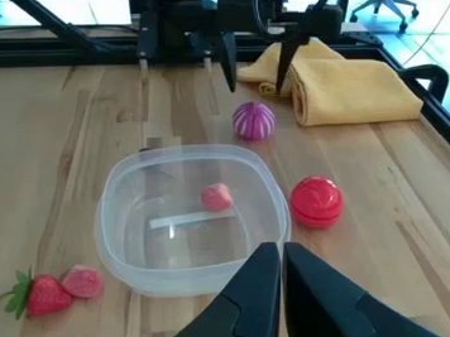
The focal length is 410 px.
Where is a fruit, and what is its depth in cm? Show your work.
Location: (81, 282)
Opposite edges: (62, 279), (101, 284)
Apparent size = sqrt((101 - 62)^2 + (284 - 279)^2) = 39 px
True size: about 3.4 cm
Distance from the camera = focal length * true size / apparent size = 410 * 3.4 / 39 = 35.7 cm
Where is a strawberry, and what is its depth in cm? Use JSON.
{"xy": [39, 294], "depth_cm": 33.3}
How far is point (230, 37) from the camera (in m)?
0.485
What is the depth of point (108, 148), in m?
0.520
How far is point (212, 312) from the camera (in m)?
0.068
